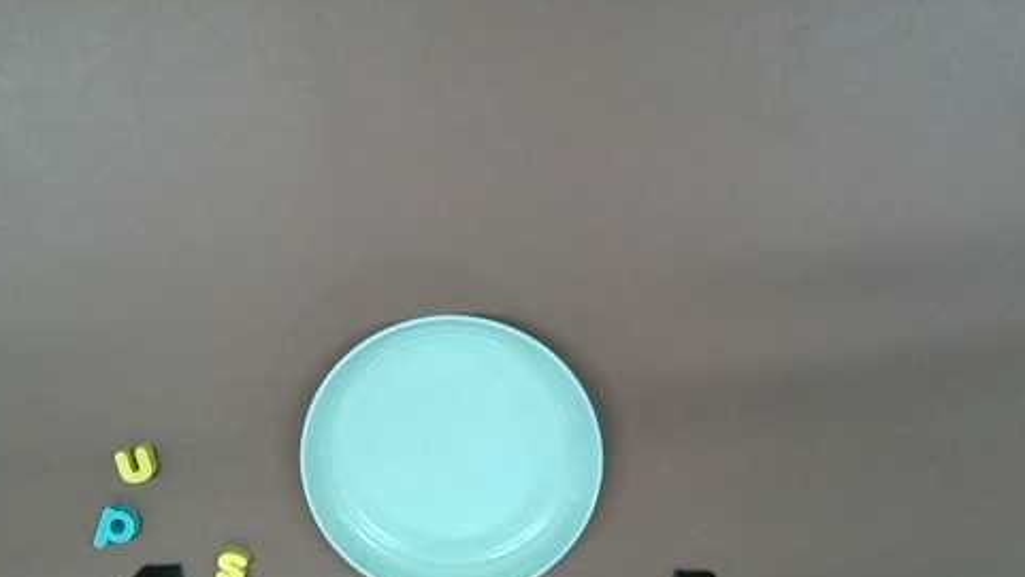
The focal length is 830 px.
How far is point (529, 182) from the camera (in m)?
0.531
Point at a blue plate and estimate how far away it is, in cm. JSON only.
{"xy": [450, 439], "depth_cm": 55.8}
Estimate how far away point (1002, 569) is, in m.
0.574
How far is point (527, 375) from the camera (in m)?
0.547
